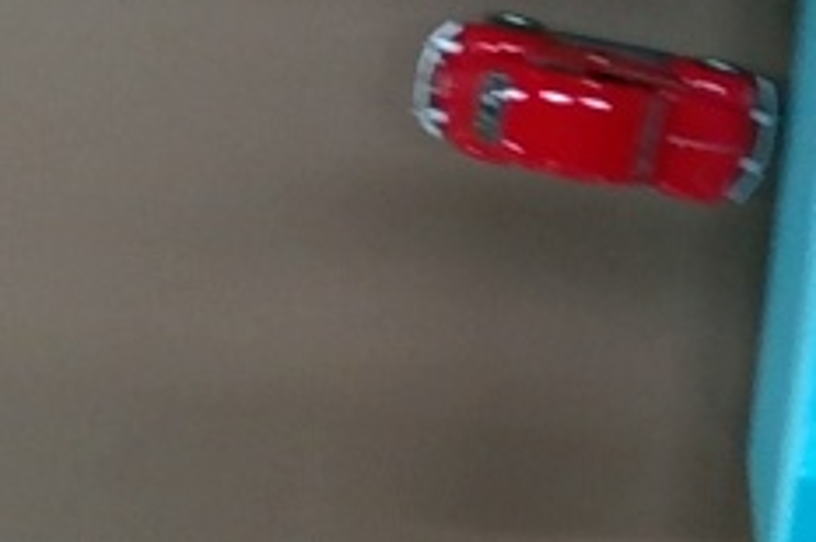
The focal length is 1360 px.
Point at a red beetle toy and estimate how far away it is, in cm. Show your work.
Location: (520, 96)
Opposite edges: (417, 71), (770, 142)
Apparent size = √((770 - 417)² + (142 - 71)²) = 360 px
Physical size ≈ 11.7 cm
Distance = focal length · physical size / apparent size = 1360 · 11.7 / 360 = 44.2 cm
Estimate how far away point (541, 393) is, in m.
0.49
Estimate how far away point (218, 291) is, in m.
0.48
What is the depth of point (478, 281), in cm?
48.1
